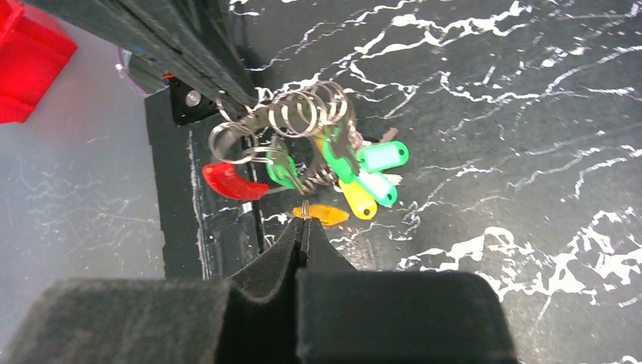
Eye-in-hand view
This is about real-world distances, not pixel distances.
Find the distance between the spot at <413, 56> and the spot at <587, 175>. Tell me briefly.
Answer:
About 17.2 centimetres, straight-line.
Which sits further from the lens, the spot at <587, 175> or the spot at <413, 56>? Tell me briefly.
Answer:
The spot at <413, 56> is deeper.
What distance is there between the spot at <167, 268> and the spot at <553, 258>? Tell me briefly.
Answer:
36.6 centimetres
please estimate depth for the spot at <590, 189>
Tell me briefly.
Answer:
I'd estimate 24.6 centimetres.
